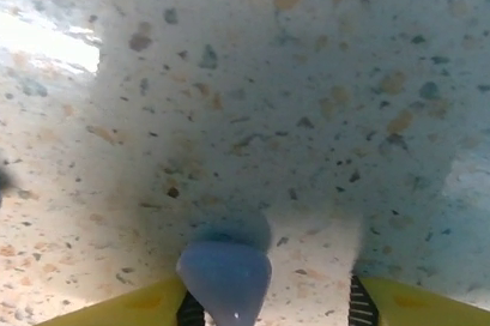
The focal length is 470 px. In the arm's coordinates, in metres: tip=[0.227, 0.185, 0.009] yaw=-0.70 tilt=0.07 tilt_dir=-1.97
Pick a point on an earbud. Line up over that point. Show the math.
Earbud: at (223, 273)
Going straight down, the gripper lands at: (275, 298)
Error right in the picture ≈ -0.009 m
Error up in the picture ≈ 0.014 m
Picture right, in the arm's axes = (cos(yaw), sin(yaw)) = (cos(-0.70), sin(-0.70)) = (0.765, -0.644)
Picture up, in the arm's axes = (-sin(yaw), cos(yaw)) = (0.644, 0.765)
Move = error right · picture right + error up · picture up = -0.009 · (0.765, -0.644) + 0.014 · (0.644, 0.765) = (0.002, 0.017) m
Target = tip + move = (0.227, 0.185) + (0.002, 0.017) = (0.229, 0.202) m
Distance to move = √(0.002² + 0.017²) = 0.017 m
Lined up before moving (within 0.02 m)? 0.017 < 0.02, so yes
